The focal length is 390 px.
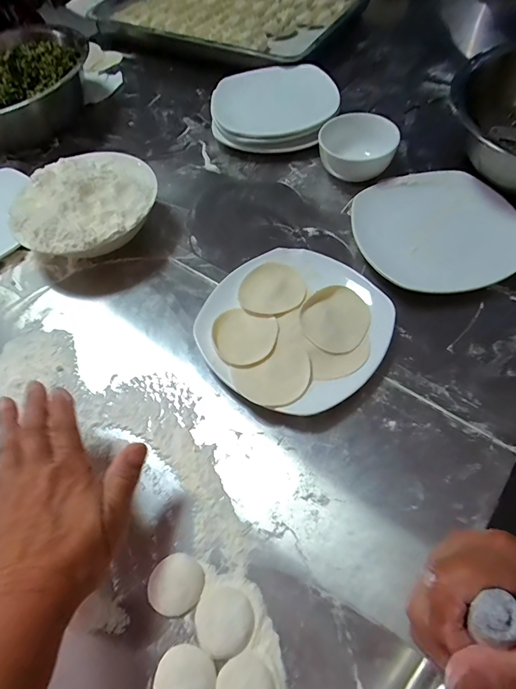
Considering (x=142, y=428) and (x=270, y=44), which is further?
(x=270, y=44)

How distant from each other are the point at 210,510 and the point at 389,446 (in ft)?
0.534

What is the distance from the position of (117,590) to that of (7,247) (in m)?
0.430

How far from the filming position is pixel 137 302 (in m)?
0.447

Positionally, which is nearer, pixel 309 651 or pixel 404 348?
pixel 309 651

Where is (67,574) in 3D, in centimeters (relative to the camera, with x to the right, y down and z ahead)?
(-11.3, 13.7, 23.4)

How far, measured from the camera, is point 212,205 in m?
0.531

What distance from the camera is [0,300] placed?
46.0cm

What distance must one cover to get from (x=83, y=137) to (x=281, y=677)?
0.728 meters

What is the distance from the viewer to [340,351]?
1.241 feet

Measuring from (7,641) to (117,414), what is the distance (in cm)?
20.0

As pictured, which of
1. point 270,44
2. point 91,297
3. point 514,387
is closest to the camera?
point 514,387

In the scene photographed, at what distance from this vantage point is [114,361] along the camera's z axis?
40.8 cm

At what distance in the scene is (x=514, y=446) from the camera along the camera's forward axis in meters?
0.334

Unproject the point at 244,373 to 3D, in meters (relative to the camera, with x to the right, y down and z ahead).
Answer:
(-0.013, 0.027, 0.366)

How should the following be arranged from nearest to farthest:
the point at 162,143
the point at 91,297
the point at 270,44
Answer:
the point at 91,297
the point at 162,143
the point at 270,44

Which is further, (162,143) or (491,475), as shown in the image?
(162,143)

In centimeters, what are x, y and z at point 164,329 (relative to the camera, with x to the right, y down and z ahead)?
(-10.1, -1.6, 42.4)

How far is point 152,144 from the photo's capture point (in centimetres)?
60.7

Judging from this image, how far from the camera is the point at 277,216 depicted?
49.9cm

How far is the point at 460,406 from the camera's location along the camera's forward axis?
356mm

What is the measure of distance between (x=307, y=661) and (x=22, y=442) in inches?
10.02

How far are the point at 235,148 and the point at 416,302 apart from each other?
0.353m
